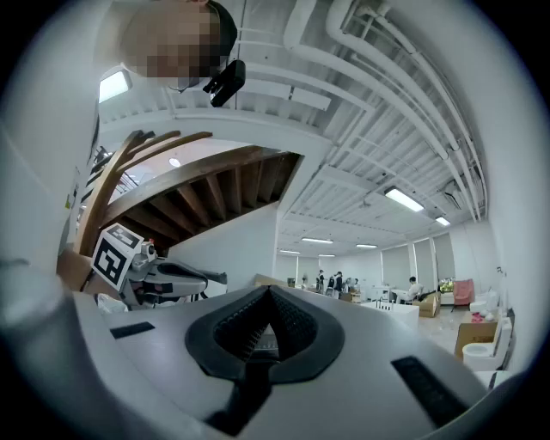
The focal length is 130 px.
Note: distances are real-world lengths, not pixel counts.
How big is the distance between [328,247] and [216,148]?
5.08 metres

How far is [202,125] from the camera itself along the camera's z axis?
951 mm

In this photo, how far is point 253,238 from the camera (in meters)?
2.21

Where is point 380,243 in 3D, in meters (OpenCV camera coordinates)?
(4.494, 0.935, 4.510)

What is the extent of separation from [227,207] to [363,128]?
2070 millimetres

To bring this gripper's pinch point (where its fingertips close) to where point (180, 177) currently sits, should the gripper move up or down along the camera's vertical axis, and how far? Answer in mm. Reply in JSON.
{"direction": "up", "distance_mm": 418}

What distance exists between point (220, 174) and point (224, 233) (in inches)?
43.90

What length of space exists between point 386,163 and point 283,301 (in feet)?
7.05

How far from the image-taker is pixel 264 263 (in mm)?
2145

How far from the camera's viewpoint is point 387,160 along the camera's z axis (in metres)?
1.29

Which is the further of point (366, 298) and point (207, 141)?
point (366, 298)

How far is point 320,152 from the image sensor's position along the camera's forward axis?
3.902 feet

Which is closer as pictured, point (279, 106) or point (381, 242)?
point (279, 106)

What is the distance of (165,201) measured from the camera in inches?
42.41

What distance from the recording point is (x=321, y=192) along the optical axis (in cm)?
224.2

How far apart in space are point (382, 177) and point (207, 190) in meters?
2.42

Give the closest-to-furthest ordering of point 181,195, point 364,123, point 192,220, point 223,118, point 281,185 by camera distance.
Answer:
point 364,123
point 223,118
point 181,195
point 192,220
point 281,185

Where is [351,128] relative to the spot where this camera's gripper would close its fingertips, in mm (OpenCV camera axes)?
(659, -821, 737)

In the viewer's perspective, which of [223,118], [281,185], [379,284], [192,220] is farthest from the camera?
[379,284]

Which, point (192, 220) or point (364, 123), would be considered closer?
point (364, 123)

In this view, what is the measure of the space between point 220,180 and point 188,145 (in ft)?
1.62

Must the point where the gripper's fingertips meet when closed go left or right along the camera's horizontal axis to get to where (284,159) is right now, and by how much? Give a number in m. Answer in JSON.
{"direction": "right", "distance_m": 0.140}

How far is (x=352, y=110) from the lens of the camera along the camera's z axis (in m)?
0.88

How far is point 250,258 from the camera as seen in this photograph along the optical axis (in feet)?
6.91

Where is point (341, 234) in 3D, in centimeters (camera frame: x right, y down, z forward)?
(231.6, 43.5, 408.4)

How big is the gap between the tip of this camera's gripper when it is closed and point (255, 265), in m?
2.12

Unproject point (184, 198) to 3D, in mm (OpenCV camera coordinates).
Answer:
(-847, -223, 1098)
